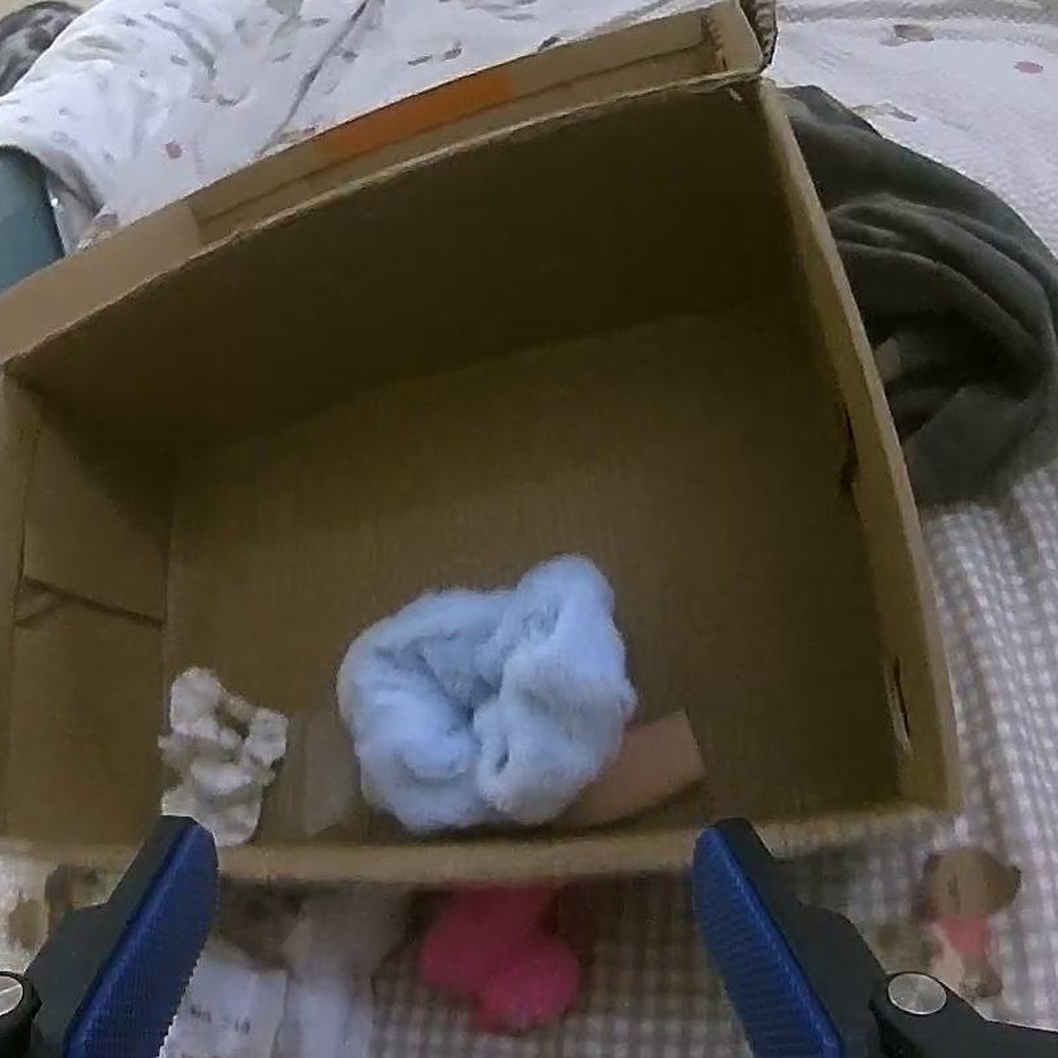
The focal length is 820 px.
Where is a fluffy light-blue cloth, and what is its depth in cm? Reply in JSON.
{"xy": [484, 710], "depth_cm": 22.5}
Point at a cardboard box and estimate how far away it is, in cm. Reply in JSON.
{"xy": [545, 307], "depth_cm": 26.9}
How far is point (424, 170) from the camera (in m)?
0.20
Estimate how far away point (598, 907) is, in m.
0.23
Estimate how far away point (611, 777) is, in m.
0.23
